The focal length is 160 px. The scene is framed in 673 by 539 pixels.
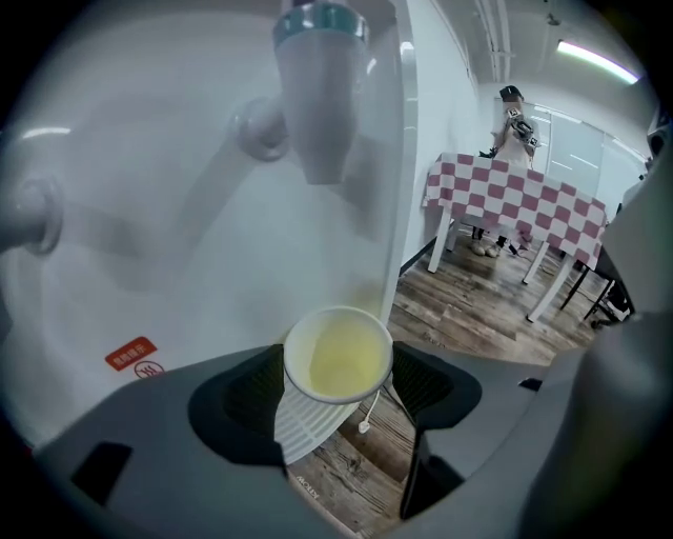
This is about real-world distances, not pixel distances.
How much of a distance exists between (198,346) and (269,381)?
0.042 m

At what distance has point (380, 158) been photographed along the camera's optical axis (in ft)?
0.277

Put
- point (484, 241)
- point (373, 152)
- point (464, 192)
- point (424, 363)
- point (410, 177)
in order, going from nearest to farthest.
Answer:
point (424, 363) → point (373, 152) → point (410, 177) → point (464, 192) → point (484, 241)

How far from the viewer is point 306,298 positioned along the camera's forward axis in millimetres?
101

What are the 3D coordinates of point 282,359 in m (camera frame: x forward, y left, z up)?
(0.082, 0.031, -0.052)

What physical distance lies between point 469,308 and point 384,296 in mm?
889

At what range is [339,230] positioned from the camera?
93 mm

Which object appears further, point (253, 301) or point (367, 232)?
point (367, 232)

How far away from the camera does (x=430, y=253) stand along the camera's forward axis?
115.1 cm

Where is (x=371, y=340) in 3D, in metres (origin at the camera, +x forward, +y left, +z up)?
(0.096, -0.022, -0.046)

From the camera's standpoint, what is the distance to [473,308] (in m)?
0.697

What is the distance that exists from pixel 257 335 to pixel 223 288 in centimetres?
3.8

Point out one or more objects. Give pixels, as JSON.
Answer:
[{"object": "tap", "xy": [319, 95]}, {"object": "drip tray", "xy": [306, 427]}]

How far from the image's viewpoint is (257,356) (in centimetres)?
6.6

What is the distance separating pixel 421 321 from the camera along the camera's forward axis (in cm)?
66.5

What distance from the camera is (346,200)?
0.286 ft

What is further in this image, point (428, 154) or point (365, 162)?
point (428, 154)

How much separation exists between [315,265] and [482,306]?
105.5 cm
